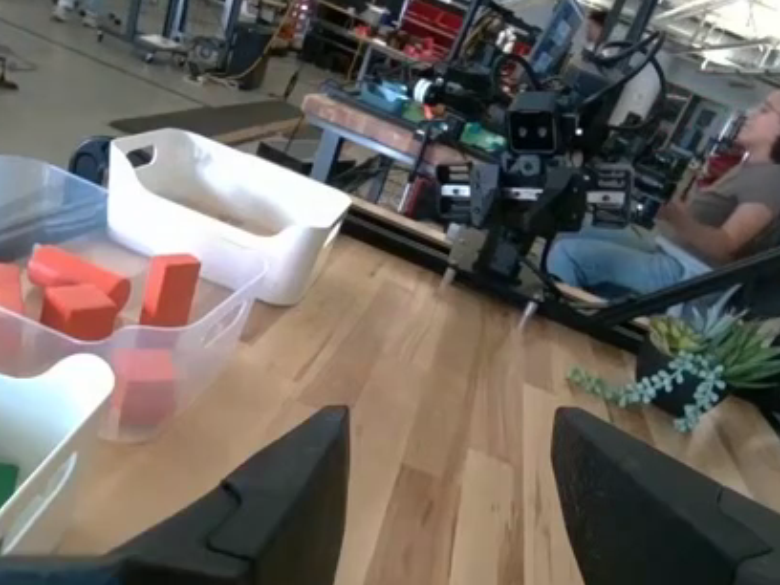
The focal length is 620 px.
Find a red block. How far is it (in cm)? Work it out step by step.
Pixel: (174, 270)
Endpoints: (145, 286), (194, 294)
Span in pixels = √((194 − 145)² + (294 − 286)²) = 50 px
Physical span ≈ 3.2 cm
Depth = focal length × physical span / span in pixels = 620 × 3.2 / 50 = 39.7 cm
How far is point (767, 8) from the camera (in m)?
3.661
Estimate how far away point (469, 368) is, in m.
0.577
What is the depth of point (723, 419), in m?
0.684
